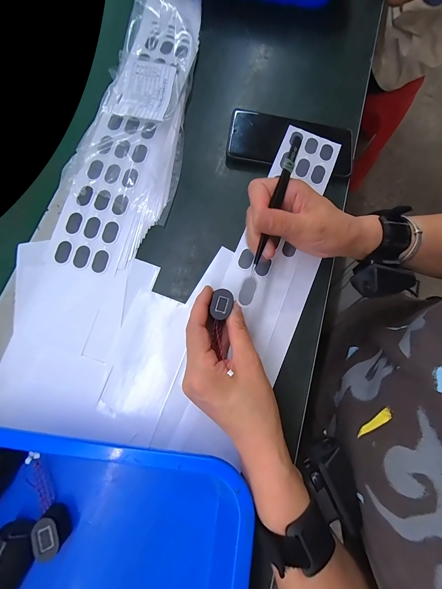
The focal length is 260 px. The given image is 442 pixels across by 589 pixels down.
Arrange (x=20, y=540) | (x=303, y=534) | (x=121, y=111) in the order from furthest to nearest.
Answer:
(x=121, y=111)
(x=20, y=540)
(x=303, y=534)

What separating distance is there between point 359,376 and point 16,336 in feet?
1.214

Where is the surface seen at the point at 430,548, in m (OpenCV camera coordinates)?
(0.127, 0.152, 0.166)

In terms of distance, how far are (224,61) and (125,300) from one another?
1.213 ft

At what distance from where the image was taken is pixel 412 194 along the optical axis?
3.487 ft

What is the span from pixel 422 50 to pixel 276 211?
734mm

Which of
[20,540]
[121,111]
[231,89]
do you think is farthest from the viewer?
[231,89]

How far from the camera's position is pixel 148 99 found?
0.984ft

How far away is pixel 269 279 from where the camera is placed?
0.969ft

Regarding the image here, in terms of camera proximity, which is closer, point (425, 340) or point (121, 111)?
point (425, 340)

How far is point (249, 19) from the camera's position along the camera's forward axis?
357 millimetres

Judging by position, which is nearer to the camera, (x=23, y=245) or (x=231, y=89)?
(x=23, y=245)

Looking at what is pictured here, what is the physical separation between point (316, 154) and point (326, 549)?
386mm

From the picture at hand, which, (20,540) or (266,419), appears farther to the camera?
(20,540)

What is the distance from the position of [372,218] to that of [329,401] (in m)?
0.256

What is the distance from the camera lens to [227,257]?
301 mm

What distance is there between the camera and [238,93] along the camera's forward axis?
34.3 centimetres

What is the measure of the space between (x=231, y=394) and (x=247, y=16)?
1.742 feet

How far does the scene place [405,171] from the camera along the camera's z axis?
3.498 ft

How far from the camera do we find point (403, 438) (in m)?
0.208

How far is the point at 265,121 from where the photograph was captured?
1.027 feet

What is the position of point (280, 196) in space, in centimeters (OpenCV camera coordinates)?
(5.6, -9.2, 23.0)

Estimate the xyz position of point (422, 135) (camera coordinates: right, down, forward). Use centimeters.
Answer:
(95.3, -75.1, 108.7)
